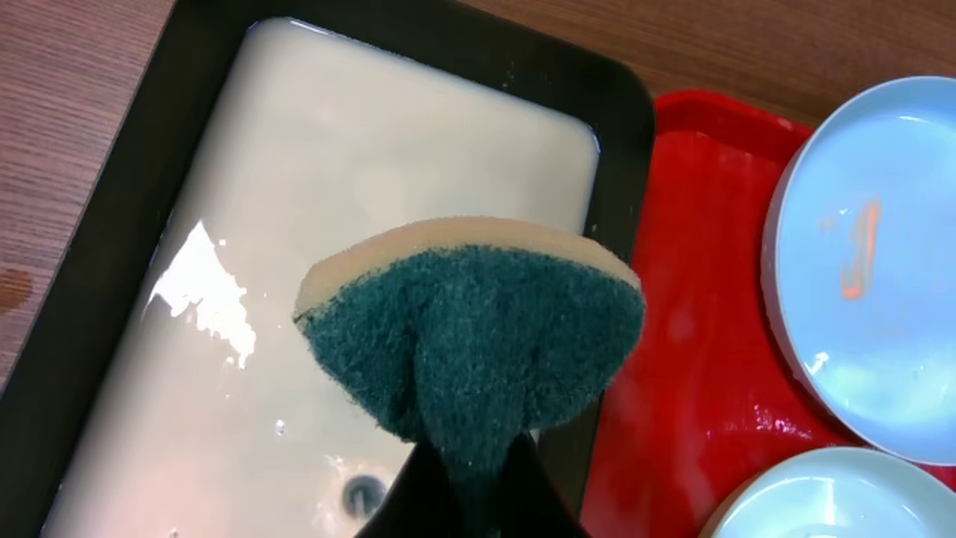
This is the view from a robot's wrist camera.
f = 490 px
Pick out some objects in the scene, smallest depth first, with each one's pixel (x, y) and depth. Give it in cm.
1. black tray: [50, 395]; 15.7 cm
2. white bowl: [823, 492]; 22.7 cm
3. red tray: [707, 402]; 22.8 cm
4. white bowl: [859, 262]; 24.8 cm

